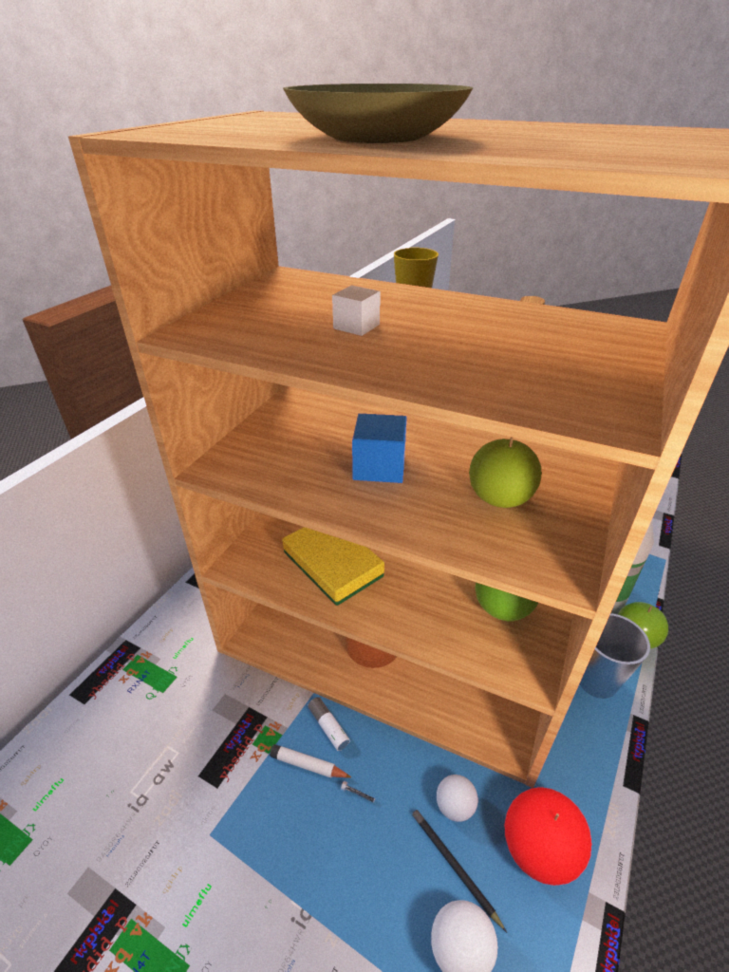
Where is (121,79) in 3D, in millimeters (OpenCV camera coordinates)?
(-929, -1553, 2070)

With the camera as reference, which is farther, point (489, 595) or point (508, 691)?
point (489, 595)

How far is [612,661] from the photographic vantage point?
0.62m

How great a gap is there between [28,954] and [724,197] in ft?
2.50

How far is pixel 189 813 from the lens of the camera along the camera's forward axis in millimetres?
578

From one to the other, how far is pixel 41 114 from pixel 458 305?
7.763ft

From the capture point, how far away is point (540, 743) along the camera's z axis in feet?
1.81

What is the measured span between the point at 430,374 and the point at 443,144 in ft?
0.48

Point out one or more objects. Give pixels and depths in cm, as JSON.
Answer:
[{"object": "bowl", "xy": [378, 109], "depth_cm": 30.4}, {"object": "block", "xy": [379, 447], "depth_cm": 51.3}]

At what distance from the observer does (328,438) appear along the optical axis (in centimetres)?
60.2

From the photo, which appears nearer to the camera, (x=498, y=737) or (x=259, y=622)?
(x=498, y=737)

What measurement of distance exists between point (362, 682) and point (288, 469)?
30.6 cm

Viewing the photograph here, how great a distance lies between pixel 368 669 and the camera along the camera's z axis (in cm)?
70.2

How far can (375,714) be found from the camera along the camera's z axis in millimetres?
654

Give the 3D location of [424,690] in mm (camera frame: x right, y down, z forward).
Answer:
(75, 256, 678)

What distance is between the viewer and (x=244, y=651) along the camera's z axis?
72.3cm

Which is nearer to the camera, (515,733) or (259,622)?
(515,733)

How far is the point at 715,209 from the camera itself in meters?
0.39
